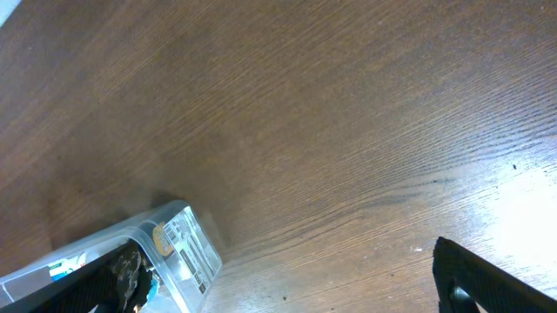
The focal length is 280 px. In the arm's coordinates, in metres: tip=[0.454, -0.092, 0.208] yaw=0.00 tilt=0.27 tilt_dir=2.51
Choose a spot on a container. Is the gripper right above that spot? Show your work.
Container: at (165, 229)
Where the gripper would land: (322, 136)
Offset right in the picture ≈ -0.150 m
Offset up in the picture ≈ -0.093 m
Picture right, in the arm's axes = (cos(yaw), sin(yaw)) = (cos(0.00), sin(0.00)) = (1.000, 0.000)
Picture up, in the arm's axes = (-sin(yaw), cos(yaw)) = (0.000, 1.000)
Move = offset right · picture right + offset up · picture up = -0.150 · (1.000, 0.000) + (-0.093) · (0.000, 1.000) = (-0.150, -0.093) m
Goal = tip + move = (0.454, -0.092) + (-0.150, -0.093) = (0.304, -0.185) m
Length of the move = √((-0.150)² + (-0.093)²) = 0.176 m
Lined up (within 0.02 m)? 0.176 ≥ 0.02, so no
